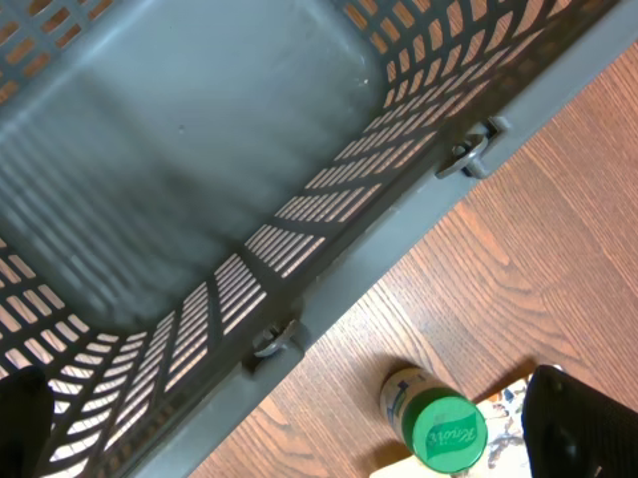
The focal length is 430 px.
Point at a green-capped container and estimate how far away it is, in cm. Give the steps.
Location: (436, 418)
Edge pixels: (407, 445), (459, 393)
Apparent size = sqrt((459 - 407)^2 + (445 - 393)^2) = 74 px
Real size ≈ 6.1 cm
Depth = focal length * real size / apparent size = 430 * 6.1 / 74 = 35.4 cm
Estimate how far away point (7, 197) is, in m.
0.38
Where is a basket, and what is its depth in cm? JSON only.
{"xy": [81, 137], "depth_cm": 38.9}
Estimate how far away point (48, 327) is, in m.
0.34
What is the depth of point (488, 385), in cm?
44.8
